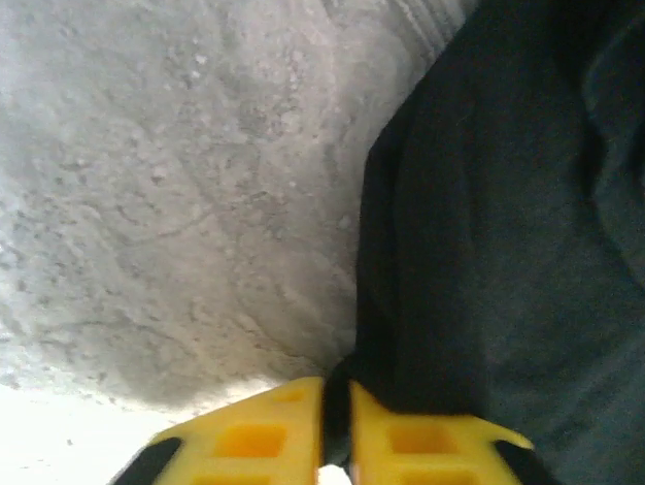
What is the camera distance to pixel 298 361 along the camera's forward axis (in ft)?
0.325

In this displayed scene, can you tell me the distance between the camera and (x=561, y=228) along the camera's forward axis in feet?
0.337

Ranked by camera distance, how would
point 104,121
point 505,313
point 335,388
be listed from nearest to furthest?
1. point 104,121
2. point 335,388
3. point 505,313

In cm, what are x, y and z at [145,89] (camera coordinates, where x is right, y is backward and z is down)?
(-2.7, -6.2, -2.4)

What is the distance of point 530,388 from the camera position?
0.122 m

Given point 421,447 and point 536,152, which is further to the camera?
point 536,152

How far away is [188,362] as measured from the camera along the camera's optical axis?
0.088 m

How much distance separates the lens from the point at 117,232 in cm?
7.0

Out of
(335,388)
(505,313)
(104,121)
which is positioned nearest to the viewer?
(104,121)

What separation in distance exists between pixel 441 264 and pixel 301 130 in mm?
38

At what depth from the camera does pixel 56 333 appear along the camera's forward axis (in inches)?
2.91

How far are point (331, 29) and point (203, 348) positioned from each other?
0.068 metres

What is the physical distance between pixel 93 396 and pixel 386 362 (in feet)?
0.202

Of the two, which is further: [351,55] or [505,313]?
[505,313]

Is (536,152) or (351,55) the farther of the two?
(536,152)

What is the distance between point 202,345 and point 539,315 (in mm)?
92

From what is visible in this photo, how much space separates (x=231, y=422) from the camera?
0.068 meters

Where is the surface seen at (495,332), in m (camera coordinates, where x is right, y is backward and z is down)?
(0.048, -0.112, 0.025)

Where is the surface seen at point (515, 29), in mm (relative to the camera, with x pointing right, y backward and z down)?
(38, -79, -42)

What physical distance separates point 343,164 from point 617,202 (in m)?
0.075

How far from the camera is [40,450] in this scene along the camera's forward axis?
0.275 feet

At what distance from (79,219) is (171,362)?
0.036 metres

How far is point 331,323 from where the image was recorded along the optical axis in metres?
0.098
